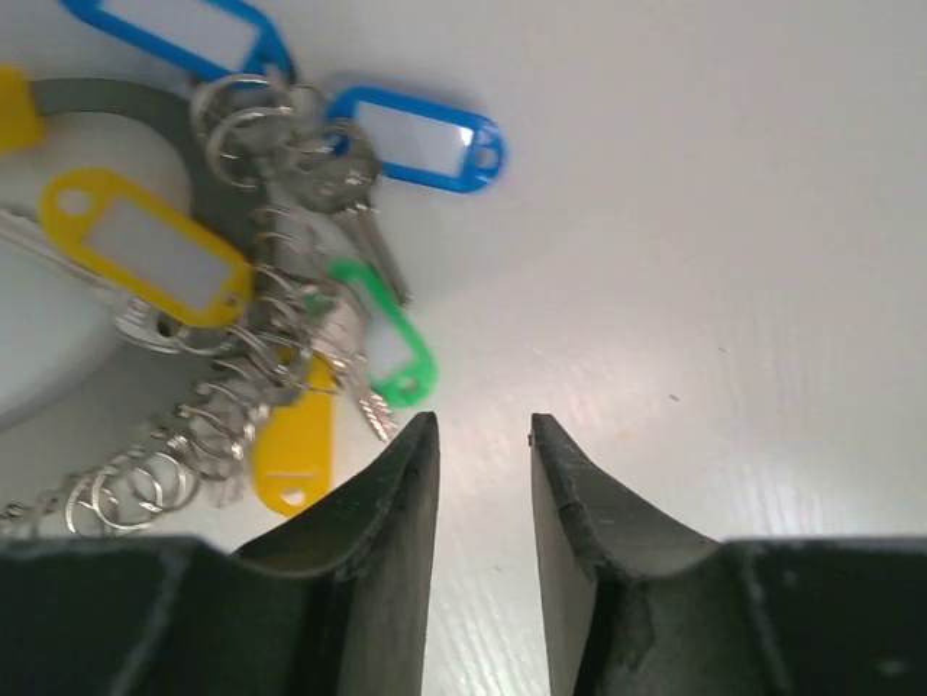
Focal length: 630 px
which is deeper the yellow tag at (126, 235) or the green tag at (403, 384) green tag
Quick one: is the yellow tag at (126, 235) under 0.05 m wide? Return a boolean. True
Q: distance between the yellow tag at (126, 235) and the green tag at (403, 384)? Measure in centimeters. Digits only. 8.1
